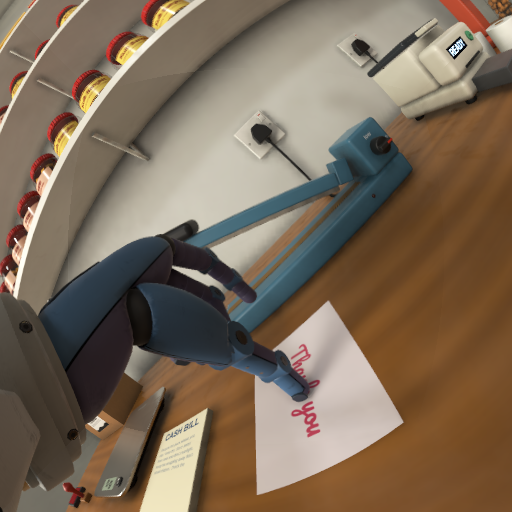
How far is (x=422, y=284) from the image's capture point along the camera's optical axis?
130 mm

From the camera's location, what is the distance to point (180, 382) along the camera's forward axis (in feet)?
1.187

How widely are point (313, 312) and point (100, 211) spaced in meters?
0.613

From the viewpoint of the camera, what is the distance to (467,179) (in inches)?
5.58

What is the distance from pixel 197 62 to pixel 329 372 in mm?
636

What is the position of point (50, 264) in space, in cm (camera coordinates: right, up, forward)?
(-59.8, -2.5, 51.7)

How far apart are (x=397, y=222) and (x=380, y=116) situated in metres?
0.467

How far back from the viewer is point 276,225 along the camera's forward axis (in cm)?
56.7

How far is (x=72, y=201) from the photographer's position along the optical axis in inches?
17.58

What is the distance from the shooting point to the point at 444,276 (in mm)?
117

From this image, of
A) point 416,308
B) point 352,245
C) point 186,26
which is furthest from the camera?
point 186,26

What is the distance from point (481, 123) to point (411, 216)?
0.531 ft

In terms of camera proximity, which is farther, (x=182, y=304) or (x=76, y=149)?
(x=76, y=149)

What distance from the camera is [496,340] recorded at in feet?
0.209

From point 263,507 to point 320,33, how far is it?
0.821 metres

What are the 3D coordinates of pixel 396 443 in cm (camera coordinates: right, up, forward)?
(6.4, -8.5, 7.2)

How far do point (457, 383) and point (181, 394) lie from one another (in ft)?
1.177

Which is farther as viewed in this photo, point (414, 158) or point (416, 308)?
point (414, 158)

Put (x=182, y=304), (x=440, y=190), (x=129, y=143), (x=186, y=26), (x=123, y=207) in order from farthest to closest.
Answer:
(x=123, y=207) → (x=129, y=143) → (x=186, y=26) → (x=440, y=190) → (x=182, y=304)

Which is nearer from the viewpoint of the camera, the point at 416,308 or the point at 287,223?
the point at 416,308

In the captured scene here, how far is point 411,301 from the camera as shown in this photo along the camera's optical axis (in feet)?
0.424

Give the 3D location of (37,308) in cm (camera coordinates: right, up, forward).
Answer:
(-75.1, -18.0, 56.6)

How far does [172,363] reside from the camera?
50.1 cm
